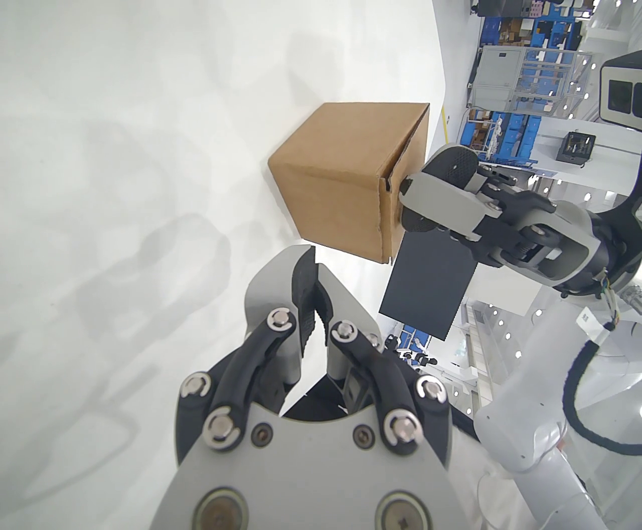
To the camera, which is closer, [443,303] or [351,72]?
[351,72]

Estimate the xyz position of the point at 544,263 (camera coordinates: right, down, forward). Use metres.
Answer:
(0.146, -0.003, 0.142)

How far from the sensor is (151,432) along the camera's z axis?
5.94 inches

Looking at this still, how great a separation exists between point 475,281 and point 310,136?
3.600ft

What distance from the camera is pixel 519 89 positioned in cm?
441.1

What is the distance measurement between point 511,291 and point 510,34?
812.0cm

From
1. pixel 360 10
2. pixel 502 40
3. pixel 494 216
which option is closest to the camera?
pixel 494 216

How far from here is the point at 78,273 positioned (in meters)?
0.096

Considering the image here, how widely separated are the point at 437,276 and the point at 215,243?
1090 mm

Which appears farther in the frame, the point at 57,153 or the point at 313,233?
the point at 313,233

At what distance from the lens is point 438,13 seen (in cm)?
203.6

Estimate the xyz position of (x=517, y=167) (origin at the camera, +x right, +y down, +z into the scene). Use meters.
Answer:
(5.252, -2.569, 5.847)

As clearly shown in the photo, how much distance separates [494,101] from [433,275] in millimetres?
6046

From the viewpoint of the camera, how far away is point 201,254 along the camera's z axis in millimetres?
145

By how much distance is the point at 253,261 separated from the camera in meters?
0.185

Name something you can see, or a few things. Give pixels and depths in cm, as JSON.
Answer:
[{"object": "dark flat panel", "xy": [427, 288], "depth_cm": 107.9}]

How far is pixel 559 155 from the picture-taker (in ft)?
18.004

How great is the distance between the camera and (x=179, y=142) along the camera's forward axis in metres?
0.114
